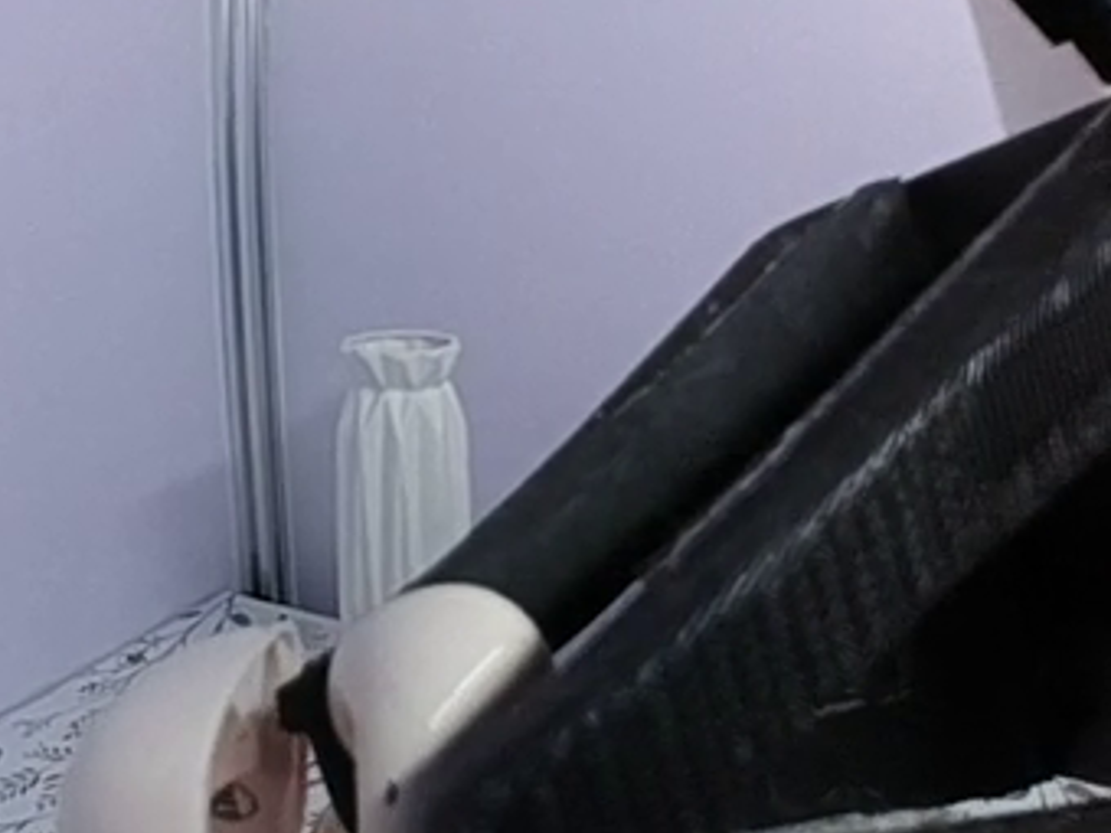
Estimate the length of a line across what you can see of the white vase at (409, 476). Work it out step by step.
True size ~ 7.6 cm
Opposite edges: (338, 476), (468, 476)
Apparent size = 468 - 338 = 130 px
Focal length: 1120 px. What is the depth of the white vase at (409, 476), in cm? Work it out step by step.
Depth = focal length * true size / apparent size = 1120 * 7.6 / 130 = 65.5 cm
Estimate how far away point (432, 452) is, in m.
0.635
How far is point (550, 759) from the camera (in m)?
0.052
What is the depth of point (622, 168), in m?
0.690
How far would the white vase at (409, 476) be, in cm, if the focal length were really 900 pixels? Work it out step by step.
Depth = focal length * true size / apparent size = 900 * 7.6 / 130 = 52.6 cm
